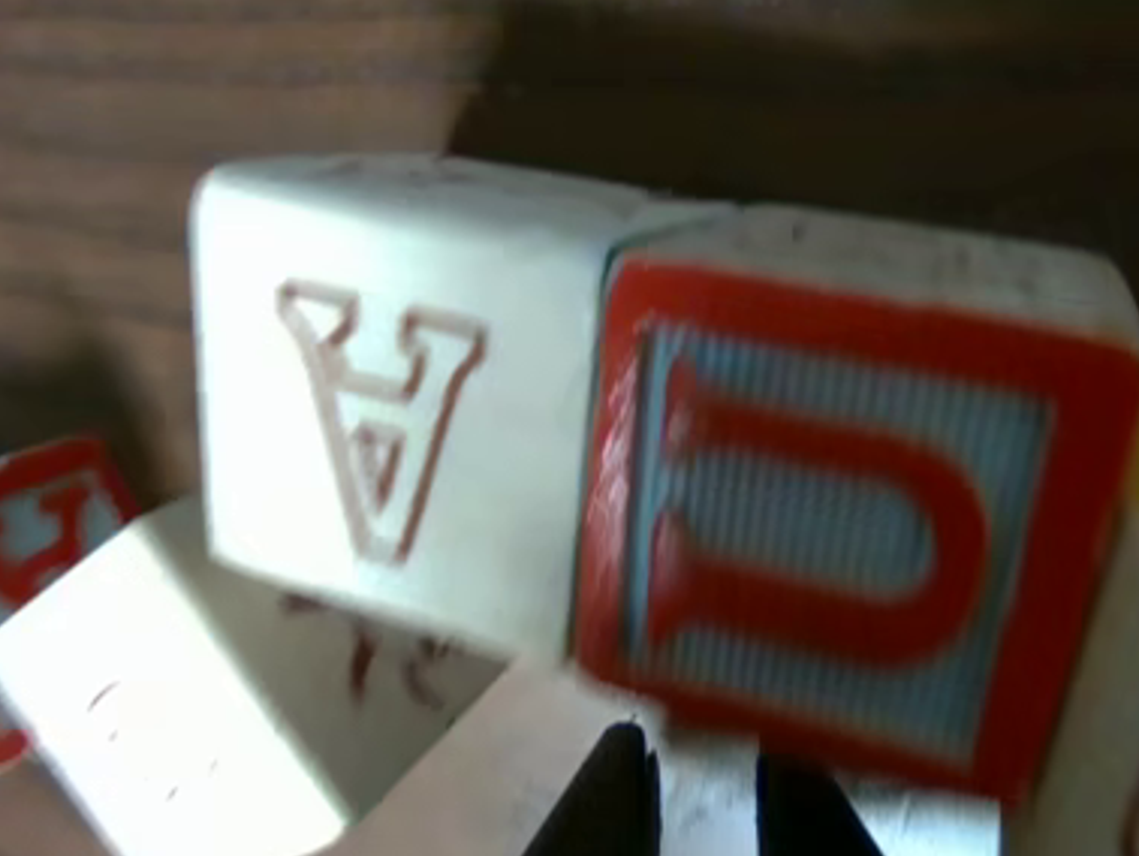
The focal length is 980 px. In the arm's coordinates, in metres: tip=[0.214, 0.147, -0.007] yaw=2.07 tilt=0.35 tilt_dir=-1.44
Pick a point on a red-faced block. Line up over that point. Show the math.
Red-faced block: at (872, 375)
Spot straight below the gripper: (708, 764)
Error right in the image ≈ 0.019 m
Error up in the image ≈ 0.050 m
Image right, in the arm's axes = (cos(yaw), sin(yaw)) = (cos(2.07), sin(2.07)) = (-0.479, 0.878)
Image up, in the arm's axes = (-sin(yaw), cos(yaw)) = (-0.878, -0.479)
Move = error right · image right + error up · image up = 0.019 · (-0.479, 0.878) + 0.050 · (-0.878, -0.479) = (-0.053, -0.007) m
New position = tip + move = (0.214, 0.147) + (-0.053, -0.007) = (0.161, 0.140) m
Distance to move = √((-0.053)² + (-0.007)²) = 0.053 m
Lined up to begin with (within 0.02 m)? 0.053 ≥ 0.02, so no
